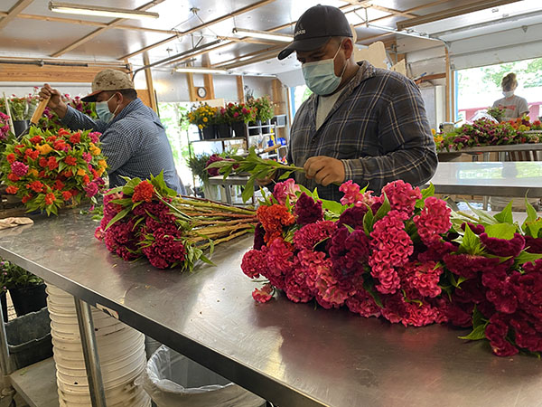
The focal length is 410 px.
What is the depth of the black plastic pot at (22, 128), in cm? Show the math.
Opposite edges: (17, 120), (17, 137)
Real span ≈ 11.2 cm
Apparent span = 137 - 120 = 17 px
Depth = focal length · real span / apparent span = 410 · 11.2 / 17 = 270.1 cm
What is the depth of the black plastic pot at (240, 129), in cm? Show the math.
Opposite edges: (239, 121), (239, 137)
Real span ≈ 25.4 cm
Apparent span = 137 - 121 = 16 px
Depth = focal length · real span / apparent span = 410 · 25.4 / 16 = 650.9 cm
